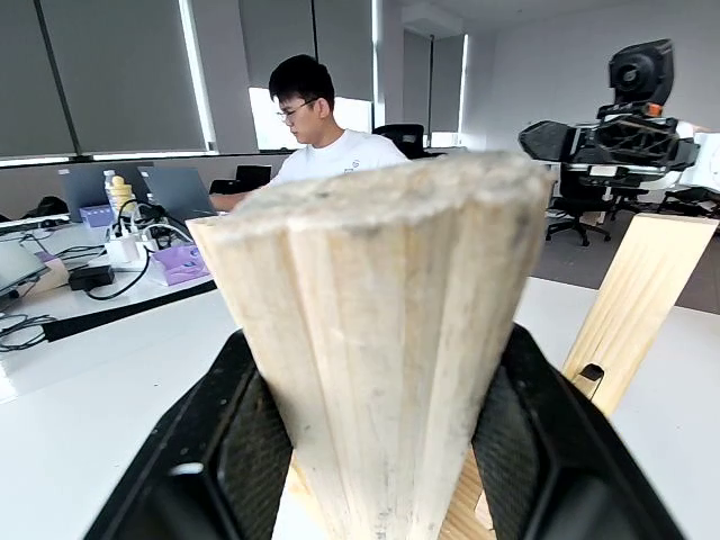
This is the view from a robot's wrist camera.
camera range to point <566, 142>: 24 centimeters.
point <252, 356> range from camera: 7 centimeters.
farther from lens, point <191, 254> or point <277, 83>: Point <277, 83>.
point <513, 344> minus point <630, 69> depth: -20 centimeters.
